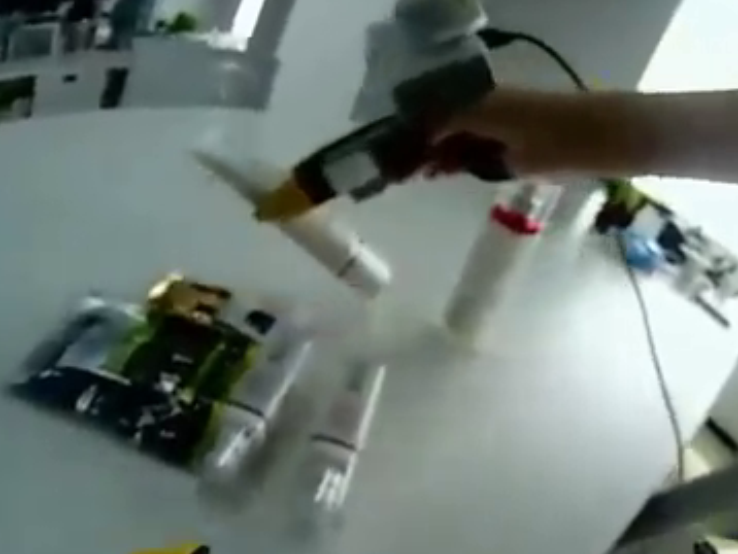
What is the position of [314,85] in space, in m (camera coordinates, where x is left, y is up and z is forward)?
(0.396, 1.289, 2.718)

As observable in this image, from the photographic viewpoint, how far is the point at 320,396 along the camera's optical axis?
28.6 centimetres

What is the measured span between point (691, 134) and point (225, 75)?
3.986 feet

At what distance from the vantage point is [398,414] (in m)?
0.290

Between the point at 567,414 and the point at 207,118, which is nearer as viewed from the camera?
the point at 567,414

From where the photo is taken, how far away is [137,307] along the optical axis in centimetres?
31.1

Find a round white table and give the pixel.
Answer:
(5,474)

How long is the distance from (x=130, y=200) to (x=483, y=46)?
0.425 metres

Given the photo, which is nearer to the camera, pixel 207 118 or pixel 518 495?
pixel 518 495

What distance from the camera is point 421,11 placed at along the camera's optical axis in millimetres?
222

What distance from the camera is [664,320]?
639 mm

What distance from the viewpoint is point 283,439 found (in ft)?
0.810

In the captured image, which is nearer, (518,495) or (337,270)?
(518,495)

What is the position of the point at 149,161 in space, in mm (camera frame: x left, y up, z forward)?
(338, 189, 597)

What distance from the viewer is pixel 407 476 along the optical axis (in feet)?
0.802

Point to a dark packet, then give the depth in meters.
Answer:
(149, 367), 0.261 meters

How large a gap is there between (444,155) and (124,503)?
284 millimetres

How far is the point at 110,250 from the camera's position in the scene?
375 mm

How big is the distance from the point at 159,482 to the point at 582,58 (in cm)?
279.9
